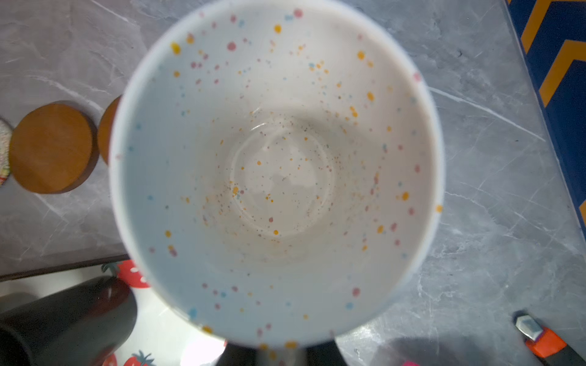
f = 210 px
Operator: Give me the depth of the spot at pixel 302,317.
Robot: That's 6.1 cm.
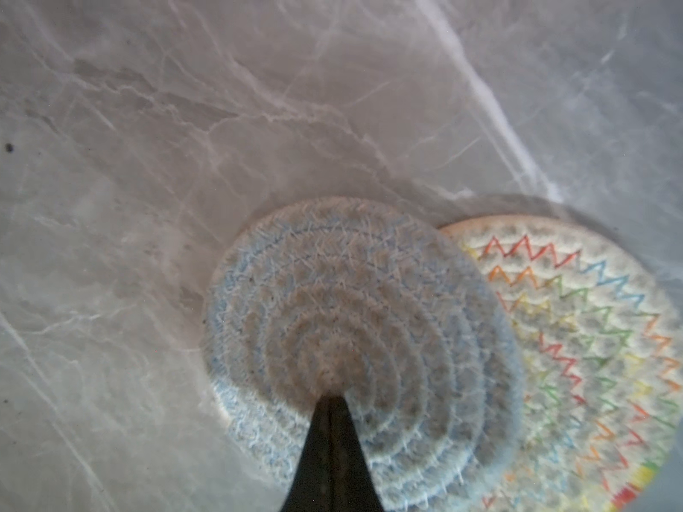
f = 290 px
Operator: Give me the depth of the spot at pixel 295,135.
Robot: That's 9.7 cm.
